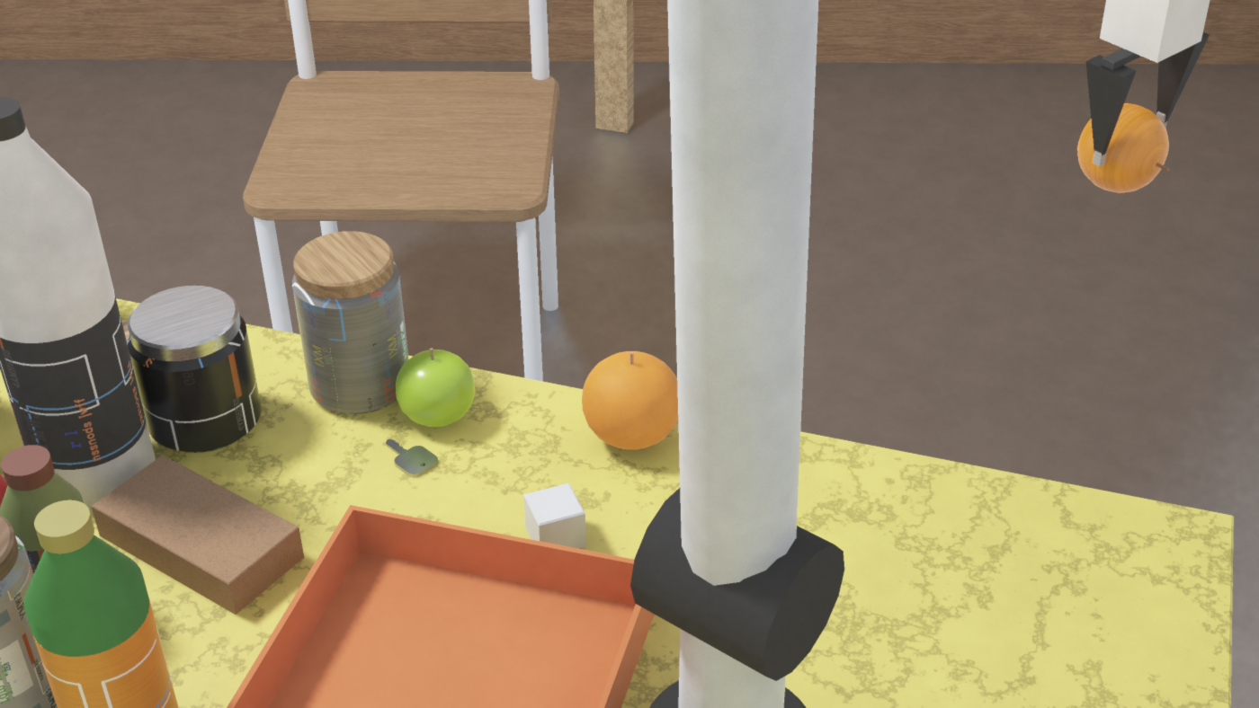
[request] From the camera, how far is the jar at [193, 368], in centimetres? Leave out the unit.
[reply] 116.8
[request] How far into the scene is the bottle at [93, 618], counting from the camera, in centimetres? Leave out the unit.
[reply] 89.6
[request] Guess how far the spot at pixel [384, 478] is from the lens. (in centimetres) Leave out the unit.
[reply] 119.7
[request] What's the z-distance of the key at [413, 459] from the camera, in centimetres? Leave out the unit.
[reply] 120.9
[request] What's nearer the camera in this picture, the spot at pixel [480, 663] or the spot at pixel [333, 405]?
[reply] spot at pixel [480, 663]
